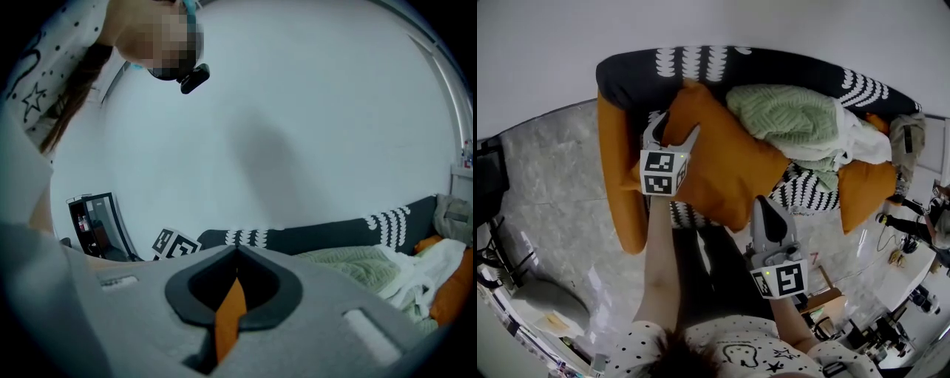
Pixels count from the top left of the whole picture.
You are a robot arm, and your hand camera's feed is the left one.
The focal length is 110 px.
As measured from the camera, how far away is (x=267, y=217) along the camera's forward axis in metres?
0.448

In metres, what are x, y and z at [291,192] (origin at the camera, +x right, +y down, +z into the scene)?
(0.207, 0.013, 0.402)

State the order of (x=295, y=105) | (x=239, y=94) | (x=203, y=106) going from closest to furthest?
(x=295, y=105) < (x=239, y=94) < (x=203, y=106)

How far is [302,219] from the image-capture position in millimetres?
402

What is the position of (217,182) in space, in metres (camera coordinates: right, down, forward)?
(-0.088, -0.031, 0.490)

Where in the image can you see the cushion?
(229, 313)

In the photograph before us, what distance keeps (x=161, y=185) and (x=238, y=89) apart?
65.9 cm

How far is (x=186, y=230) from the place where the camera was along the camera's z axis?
0.607 meters

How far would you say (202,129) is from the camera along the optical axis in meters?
0.467

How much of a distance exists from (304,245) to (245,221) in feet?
0.831

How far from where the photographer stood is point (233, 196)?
479 millimetres

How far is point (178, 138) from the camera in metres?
0.516

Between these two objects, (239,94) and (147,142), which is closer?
(239,94)

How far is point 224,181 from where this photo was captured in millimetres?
478

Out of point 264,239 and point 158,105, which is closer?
point 264,239

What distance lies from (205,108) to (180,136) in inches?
7.33

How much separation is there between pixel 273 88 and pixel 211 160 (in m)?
0.403

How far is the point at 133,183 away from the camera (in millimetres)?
732
